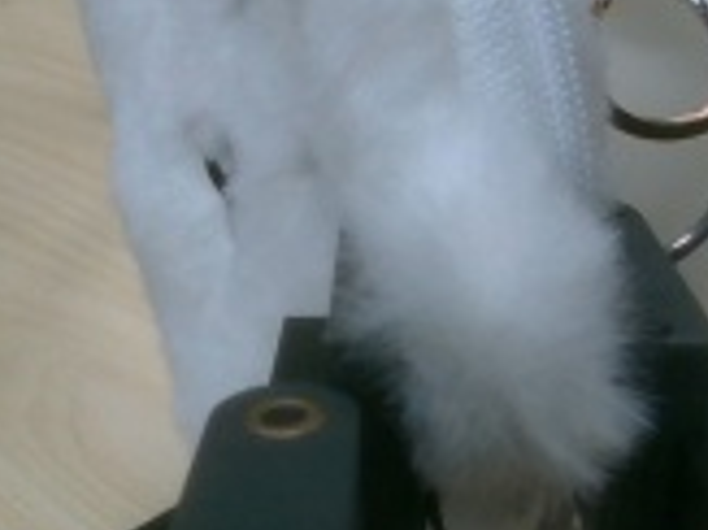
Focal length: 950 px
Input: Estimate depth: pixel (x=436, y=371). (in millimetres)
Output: Seen from the camera, pixel (x=436, y=371) lies at a depth of 80 millimetres.
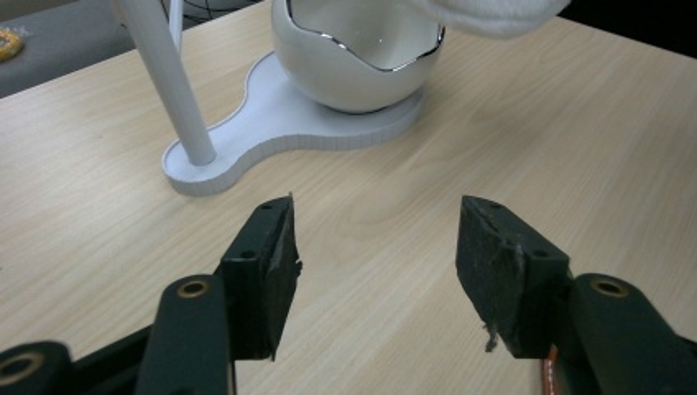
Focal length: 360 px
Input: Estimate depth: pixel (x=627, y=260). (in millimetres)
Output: Seen from the camera, pixel (x=627, y=260) lies at a depth of 231 millimetres.
